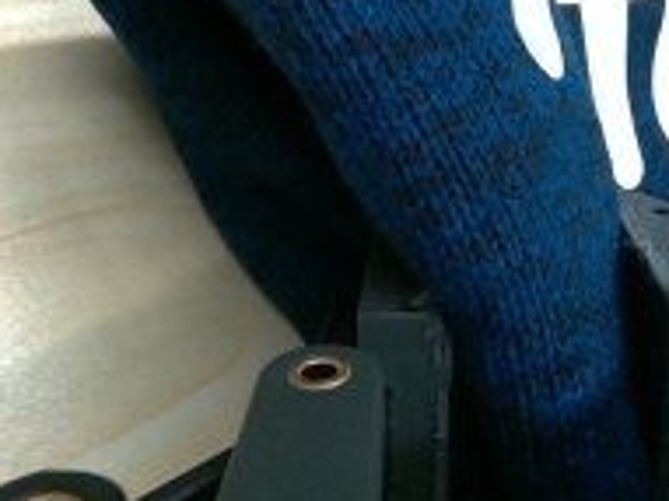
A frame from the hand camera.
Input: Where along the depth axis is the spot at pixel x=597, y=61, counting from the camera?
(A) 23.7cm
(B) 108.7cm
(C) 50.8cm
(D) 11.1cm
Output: D
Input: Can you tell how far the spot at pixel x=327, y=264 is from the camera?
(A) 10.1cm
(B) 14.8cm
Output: A
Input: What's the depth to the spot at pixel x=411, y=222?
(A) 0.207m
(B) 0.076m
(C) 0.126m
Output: B
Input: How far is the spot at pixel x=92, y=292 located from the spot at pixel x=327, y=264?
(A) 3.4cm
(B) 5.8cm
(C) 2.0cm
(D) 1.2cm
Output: A
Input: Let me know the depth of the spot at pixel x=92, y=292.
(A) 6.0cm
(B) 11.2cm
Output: B
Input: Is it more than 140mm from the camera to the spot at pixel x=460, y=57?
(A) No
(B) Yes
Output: A
